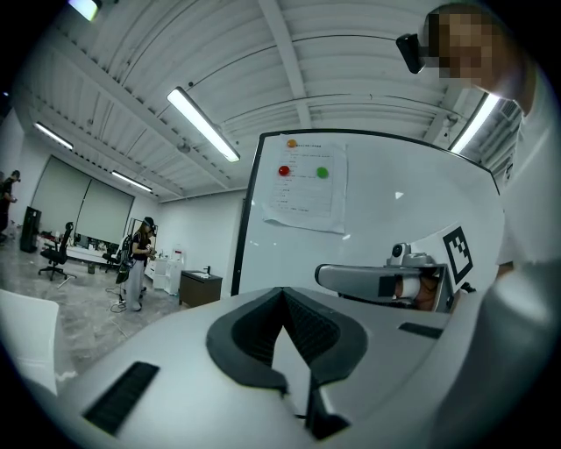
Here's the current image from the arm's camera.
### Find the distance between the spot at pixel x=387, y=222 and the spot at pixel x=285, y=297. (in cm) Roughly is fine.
That's roughly 31 cm.

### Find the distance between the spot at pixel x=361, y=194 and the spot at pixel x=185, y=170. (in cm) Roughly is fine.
That's roughly 355 cm.

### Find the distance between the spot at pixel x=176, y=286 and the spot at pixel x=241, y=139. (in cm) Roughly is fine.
That's roughly 369 cm.

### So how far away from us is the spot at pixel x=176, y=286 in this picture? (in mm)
Looks like 2700 mm.

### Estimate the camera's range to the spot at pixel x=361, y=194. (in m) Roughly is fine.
0.30 m, roughly.

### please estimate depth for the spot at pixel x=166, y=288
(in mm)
About 2600 mm.

